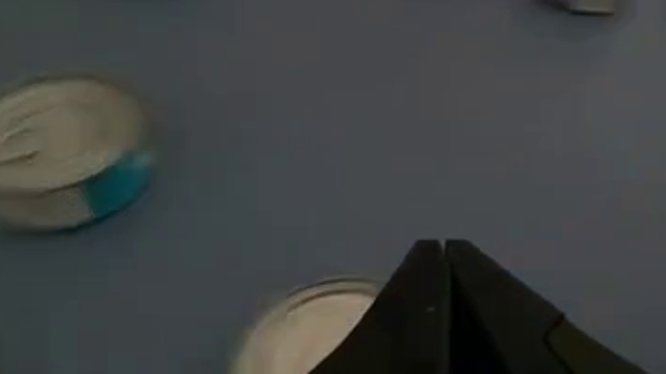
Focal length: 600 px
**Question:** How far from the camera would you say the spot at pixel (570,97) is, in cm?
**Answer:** roughly 39.1 centimeters

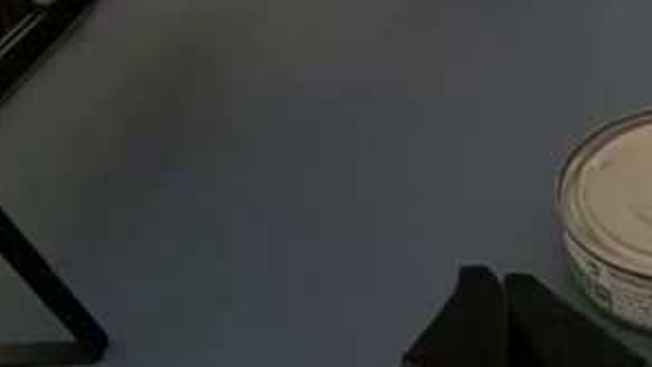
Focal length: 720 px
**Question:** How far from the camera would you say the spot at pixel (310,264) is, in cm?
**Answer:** roughly 30.2 centimeters

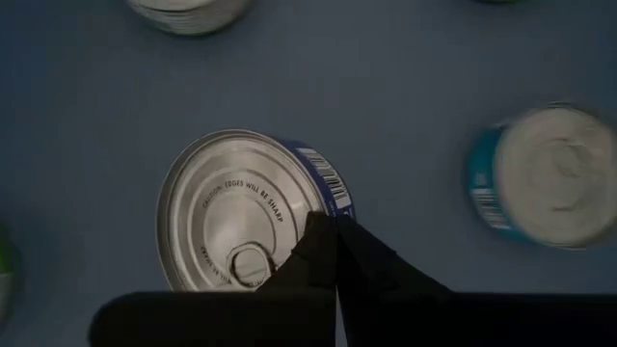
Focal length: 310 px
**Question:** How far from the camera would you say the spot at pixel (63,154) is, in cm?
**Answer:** roughly 18.9 centimeters

